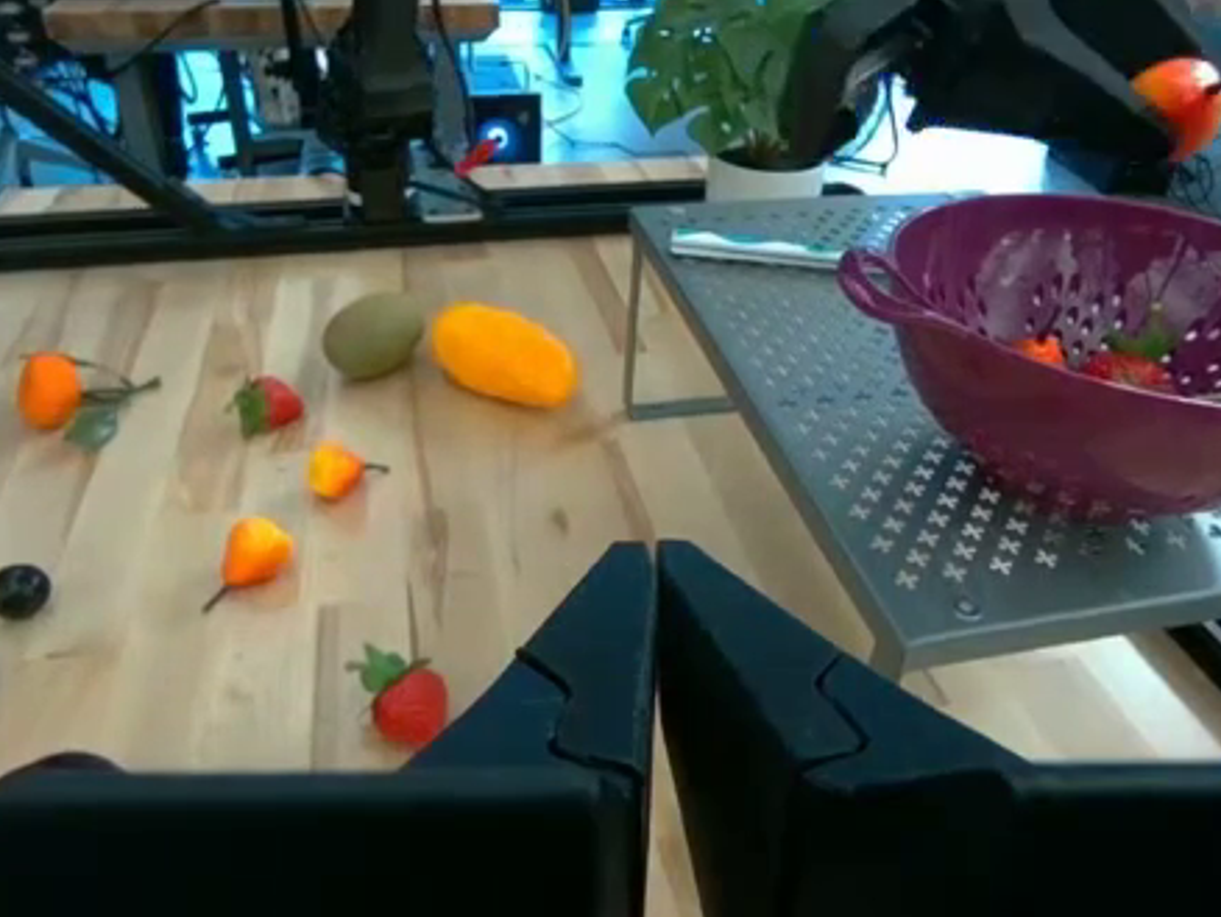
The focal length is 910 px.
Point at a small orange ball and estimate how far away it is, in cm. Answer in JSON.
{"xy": [51, 374], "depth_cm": 54.1}
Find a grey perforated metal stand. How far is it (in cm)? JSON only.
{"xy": [982, 575], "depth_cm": 27.4}
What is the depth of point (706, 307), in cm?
40.9
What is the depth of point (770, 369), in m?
0.368
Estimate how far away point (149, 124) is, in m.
1.658
